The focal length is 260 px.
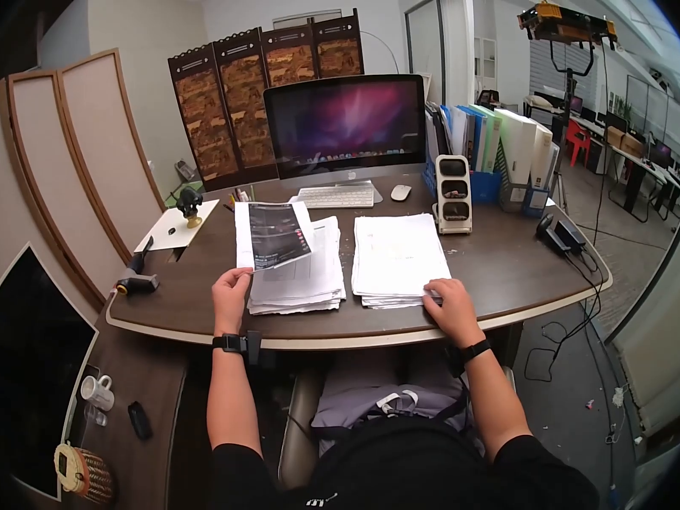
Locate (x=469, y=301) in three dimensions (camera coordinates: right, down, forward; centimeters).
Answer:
(27.0, 9.9, 49.5)

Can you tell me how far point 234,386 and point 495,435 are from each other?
470 mm

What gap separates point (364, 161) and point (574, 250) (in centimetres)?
108.8

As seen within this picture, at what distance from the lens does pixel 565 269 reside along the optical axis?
55.5 centimetres

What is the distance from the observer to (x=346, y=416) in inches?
20.16

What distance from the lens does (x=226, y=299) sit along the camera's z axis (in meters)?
0.476

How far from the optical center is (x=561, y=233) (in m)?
0.628

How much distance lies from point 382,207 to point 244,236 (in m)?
0.467

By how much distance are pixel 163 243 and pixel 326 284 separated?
718 millimetres

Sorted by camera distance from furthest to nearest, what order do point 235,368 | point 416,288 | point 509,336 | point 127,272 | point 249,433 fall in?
point 509,336, point 127,272, point 416,288, point 235,368, point 249,433

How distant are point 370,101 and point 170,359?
3.334 ft

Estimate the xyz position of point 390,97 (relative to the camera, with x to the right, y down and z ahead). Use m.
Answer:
(0.174, -0.533, 0.763)

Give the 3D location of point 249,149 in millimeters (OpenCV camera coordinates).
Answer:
(-969, -1125, 2520)

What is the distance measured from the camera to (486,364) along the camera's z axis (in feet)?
1.310

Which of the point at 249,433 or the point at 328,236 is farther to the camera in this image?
the point at 328,236

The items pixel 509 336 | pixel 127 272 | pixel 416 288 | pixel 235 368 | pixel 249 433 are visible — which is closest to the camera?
pixel 249 433

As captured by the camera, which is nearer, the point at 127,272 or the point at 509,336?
the point at 127,272

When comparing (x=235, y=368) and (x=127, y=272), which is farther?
(x=127, y=272)

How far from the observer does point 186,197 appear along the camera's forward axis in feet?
2.771

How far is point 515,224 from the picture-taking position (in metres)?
0.772

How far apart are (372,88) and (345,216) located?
0.444 m

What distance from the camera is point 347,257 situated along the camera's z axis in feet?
2.310

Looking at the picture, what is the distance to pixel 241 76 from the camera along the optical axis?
1995mm
